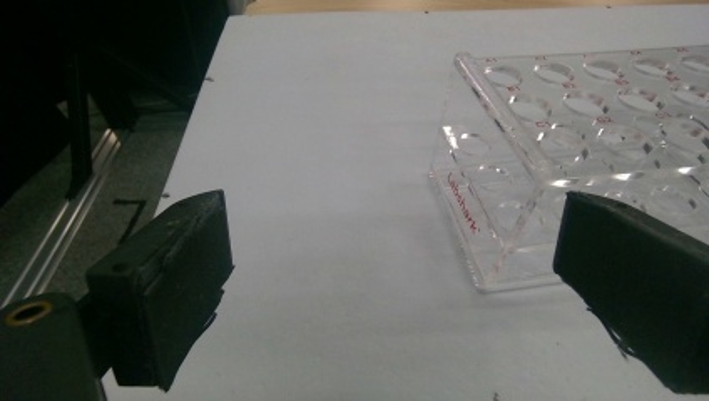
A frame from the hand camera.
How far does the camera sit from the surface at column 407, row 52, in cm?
31.4 cm.
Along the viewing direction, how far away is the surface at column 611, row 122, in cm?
13.0 cm.
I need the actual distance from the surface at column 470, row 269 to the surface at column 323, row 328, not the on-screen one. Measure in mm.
73 mm.
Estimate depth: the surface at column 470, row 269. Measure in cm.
17.1 cm.
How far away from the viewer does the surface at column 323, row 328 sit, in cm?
15.2 cm.
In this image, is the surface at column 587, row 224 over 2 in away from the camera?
Yes.
